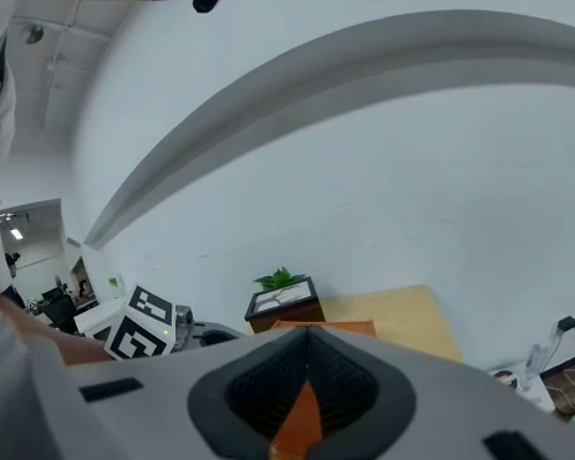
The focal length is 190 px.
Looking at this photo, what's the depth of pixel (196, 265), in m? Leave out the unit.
0.961
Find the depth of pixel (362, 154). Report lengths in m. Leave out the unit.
0.520
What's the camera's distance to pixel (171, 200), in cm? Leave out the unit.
95.1
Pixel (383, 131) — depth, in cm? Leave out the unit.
47.9
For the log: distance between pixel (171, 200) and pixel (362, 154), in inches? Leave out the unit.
38.0
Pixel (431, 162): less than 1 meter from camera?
yes
